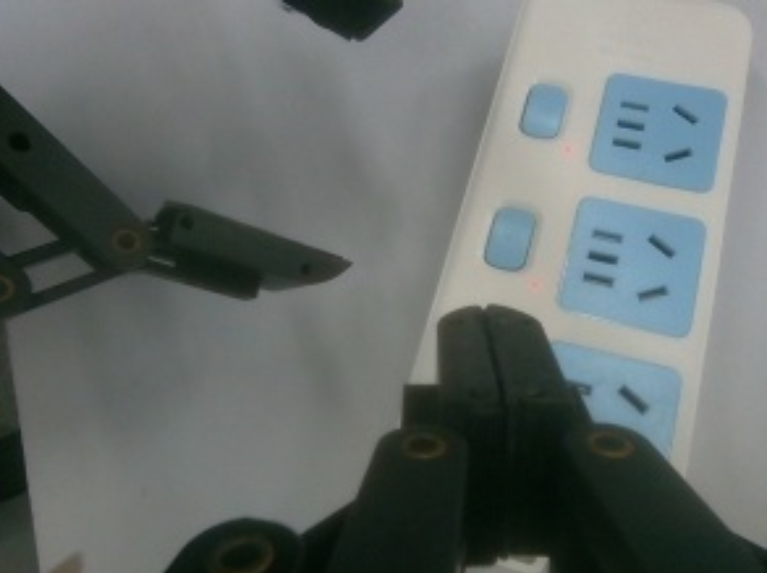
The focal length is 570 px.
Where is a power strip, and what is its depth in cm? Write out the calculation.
Position in the image: (587, 244)
Edge pixels: (475, 170), (721, 243)
Span in pixels = √((721 − 475)² + (243 − 170)²) = 257 px
Actual span ≈ 6.9 cm
Depth = focal length × actual span / span in pixels = 570 × 6.9 / 257 = 15.3 cm
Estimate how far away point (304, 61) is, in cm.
21.2
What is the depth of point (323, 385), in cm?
17.6
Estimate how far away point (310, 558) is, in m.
0.060
